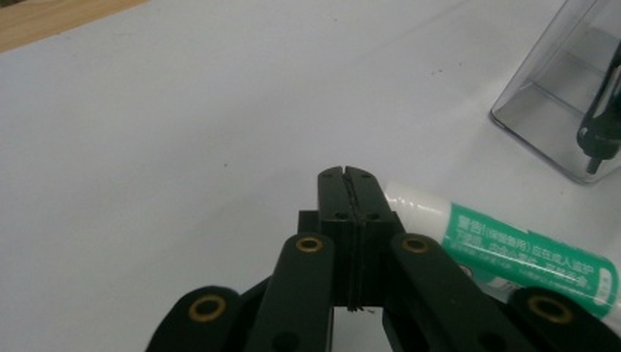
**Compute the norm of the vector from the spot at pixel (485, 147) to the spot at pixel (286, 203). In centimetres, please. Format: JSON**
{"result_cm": 10.6}

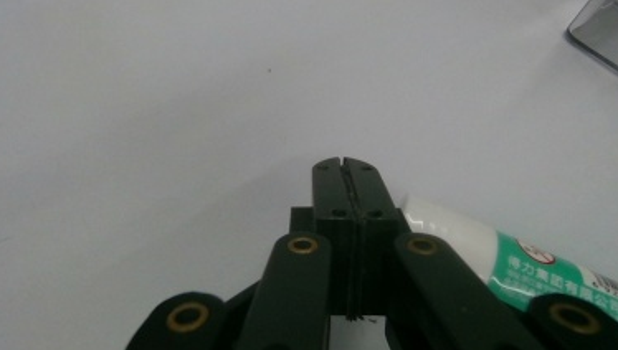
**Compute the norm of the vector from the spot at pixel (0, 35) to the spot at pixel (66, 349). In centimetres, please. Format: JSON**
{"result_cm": 14.2}

